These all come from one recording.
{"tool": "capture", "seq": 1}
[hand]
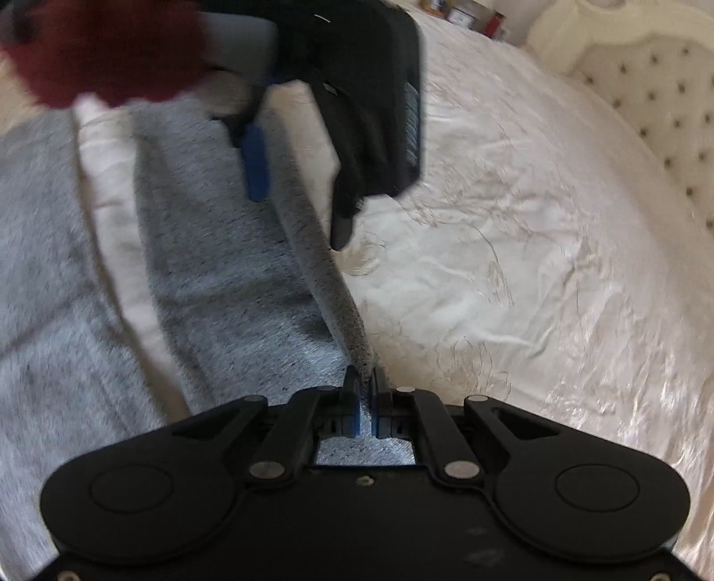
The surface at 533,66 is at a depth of eighty-nine centimetres.
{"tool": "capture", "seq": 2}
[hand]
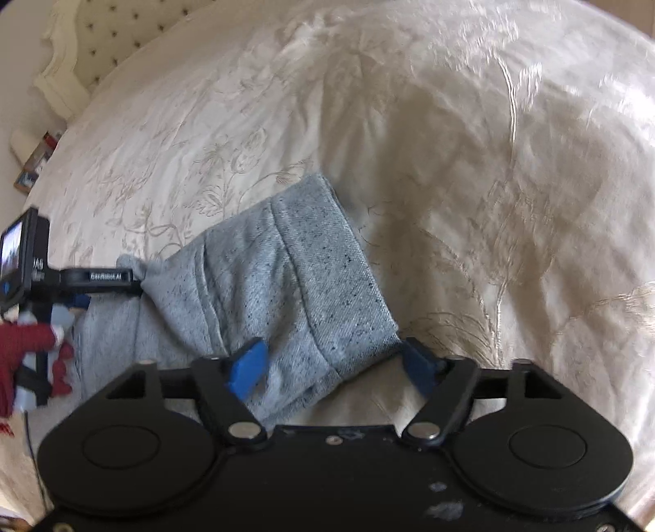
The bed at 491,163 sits fifteen centimetres from the camera.
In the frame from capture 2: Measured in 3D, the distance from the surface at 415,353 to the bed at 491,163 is twelve centimetres.
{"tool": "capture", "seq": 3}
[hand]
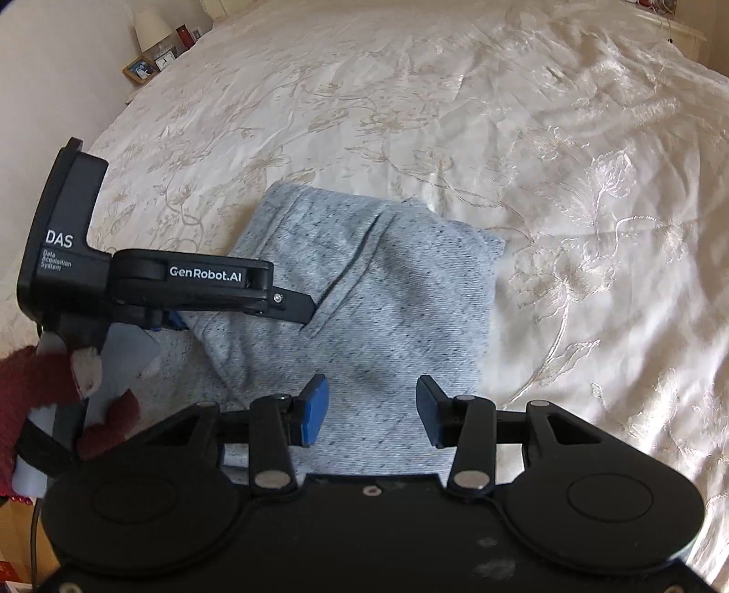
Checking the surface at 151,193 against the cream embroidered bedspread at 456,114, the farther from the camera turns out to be the surface at 151,193.
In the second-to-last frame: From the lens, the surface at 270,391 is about fourteen centimetres away.
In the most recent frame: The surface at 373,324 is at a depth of nineteen centimetres.
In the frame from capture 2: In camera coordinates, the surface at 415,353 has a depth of eleven centimetres.
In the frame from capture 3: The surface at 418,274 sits twenty centimetres from the camera.
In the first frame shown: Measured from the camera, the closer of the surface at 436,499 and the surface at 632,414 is the surface at 436,499.
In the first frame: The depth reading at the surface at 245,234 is eighteen centimetres.
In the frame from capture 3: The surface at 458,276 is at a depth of twenty centimetres.
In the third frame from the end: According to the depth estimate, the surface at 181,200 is eighteen centimetres from the camera.
